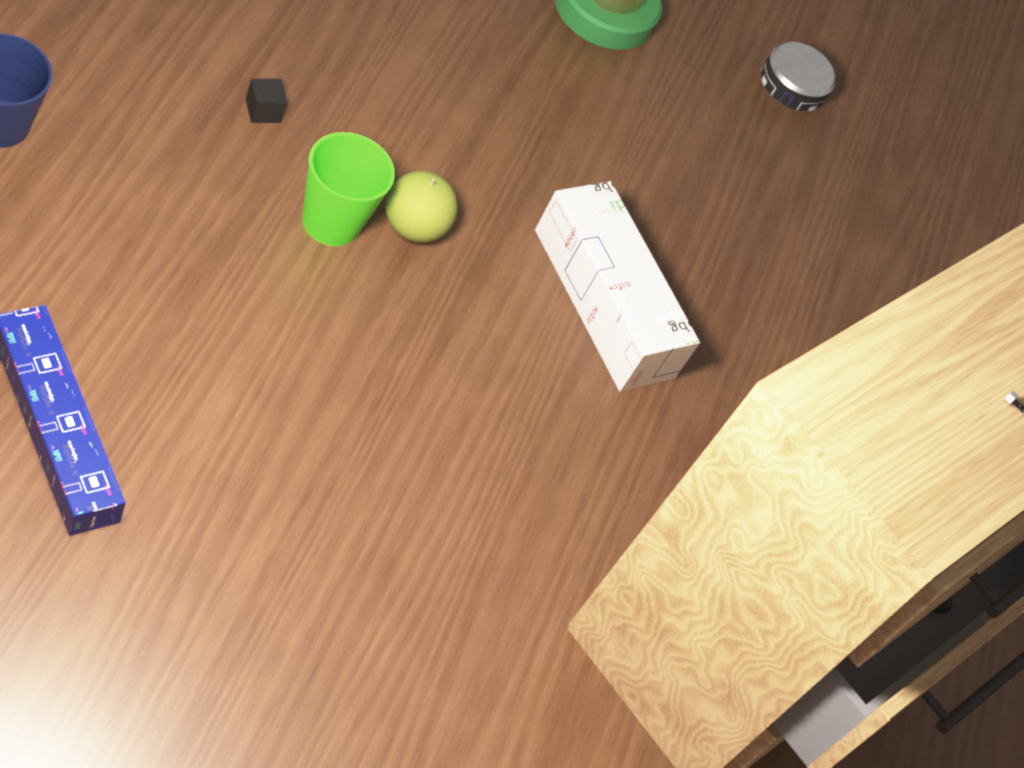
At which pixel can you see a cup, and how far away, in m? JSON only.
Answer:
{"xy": [348, 177], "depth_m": 1.787}

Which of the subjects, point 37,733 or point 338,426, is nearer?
point 37,733

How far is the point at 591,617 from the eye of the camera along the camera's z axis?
159.0 cm

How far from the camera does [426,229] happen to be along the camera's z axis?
5.829 feet

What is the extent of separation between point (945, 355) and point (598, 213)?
534 mm

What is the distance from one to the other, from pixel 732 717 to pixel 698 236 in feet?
2.09

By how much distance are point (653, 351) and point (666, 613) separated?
0.34 meters

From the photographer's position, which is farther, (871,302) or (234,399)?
(871,302)

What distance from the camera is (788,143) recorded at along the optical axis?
6.805ft

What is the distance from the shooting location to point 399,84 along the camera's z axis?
6.333ft

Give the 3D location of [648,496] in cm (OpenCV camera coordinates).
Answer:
(13.3, 11.0, 173.7)

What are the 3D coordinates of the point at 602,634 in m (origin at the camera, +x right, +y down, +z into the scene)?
(0.081, 0.223, 1.587)

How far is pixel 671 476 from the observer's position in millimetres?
1759

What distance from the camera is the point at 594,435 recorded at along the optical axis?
5.763ft

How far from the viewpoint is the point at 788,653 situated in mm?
1398

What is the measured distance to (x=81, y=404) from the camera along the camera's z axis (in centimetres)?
155.2

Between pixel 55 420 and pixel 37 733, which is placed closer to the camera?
pixel 37 733

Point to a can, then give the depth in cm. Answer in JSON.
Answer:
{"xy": [798, 76], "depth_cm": 209.0}

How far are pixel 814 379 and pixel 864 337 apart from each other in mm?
68
